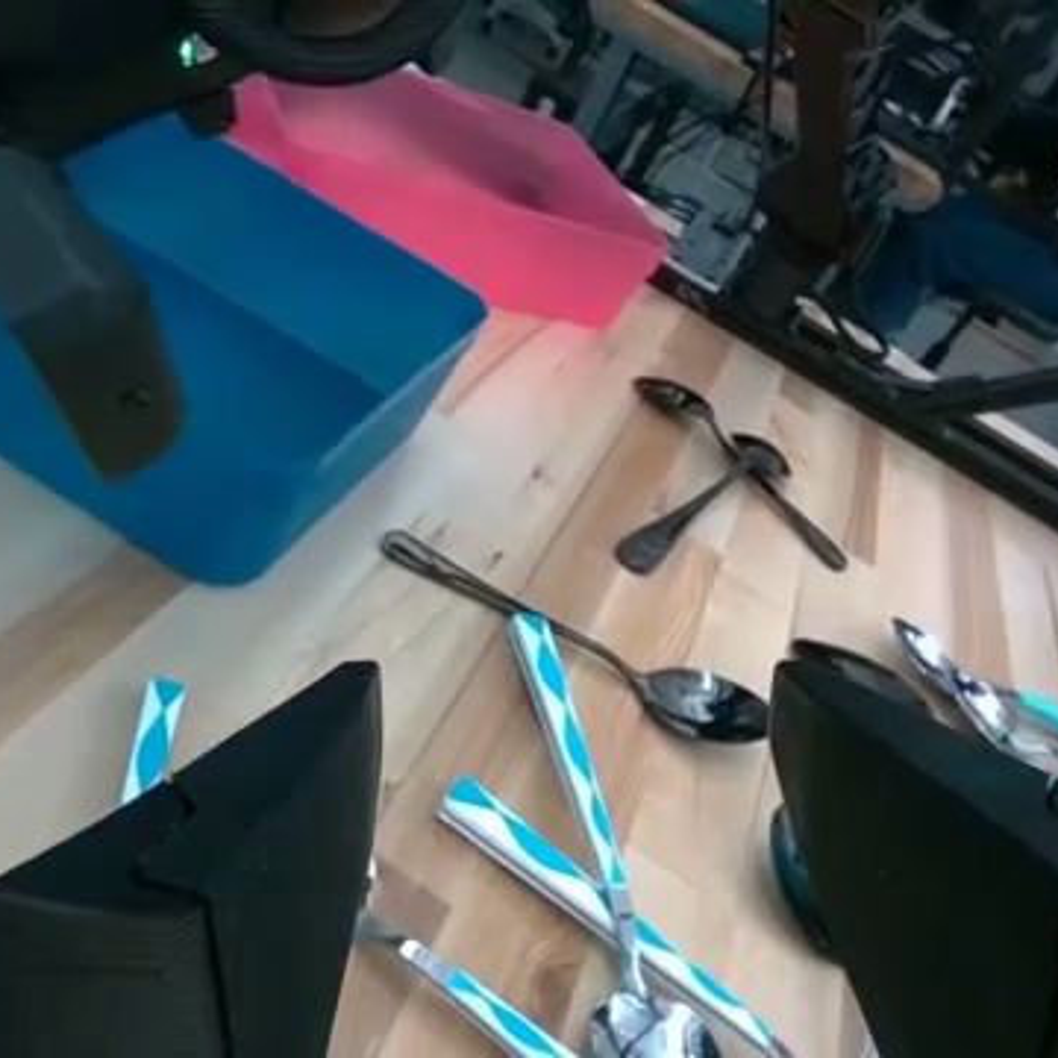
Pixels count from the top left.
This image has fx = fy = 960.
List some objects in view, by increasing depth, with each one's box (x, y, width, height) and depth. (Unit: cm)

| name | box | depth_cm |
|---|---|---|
| teal handled utensil | [120, 679, 65, 123] | 28.1 |
| teal handled utensil | [438, 779, 356, 279] | 29.9 |
| metal spoon | [379, 532, 391, 212] | 37.8 |
| black spoon | [614, 435, 177, 141] | 45.8 |
| black spoon | [632, 376, 217, 194] | 58.4 |
| pink plastic bin | [232, 71, 432, 255] | 73.0 |

